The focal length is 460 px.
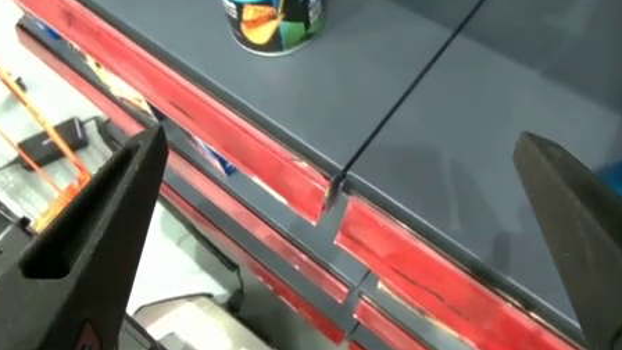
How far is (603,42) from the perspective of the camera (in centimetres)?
29.5

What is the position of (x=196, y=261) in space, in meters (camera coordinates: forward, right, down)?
(1.200, -0.295, 0.222)

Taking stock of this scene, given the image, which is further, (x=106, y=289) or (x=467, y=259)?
(x=467, y=259)

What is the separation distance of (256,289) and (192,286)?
0.569 feet

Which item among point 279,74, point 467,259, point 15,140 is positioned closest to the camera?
point 467,259

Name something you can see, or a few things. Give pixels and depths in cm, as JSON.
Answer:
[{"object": "red strip", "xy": [428, 270], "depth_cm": 25.9}]

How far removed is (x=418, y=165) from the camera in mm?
271

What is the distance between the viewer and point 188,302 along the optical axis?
0.979 m

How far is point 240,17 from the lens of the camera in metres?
0.277

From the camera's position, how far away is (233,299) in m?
1.094

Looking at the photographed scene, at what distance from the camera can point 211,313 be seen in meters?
0.968

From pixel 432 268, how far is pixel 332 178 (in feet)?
0.249

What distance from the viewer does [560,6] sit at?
31.0 centimetres

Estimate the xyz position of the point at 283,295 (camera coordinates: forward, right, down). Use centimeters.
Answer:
(107.9, -6.2, 27.6)

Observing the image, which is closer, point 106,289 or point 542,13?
point 106,289

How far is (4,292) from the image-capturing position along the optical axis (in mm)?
75

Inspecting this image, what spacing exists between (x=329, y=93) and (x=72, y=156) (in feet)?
4.232

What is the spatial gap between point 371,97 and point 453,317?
5.49 inches
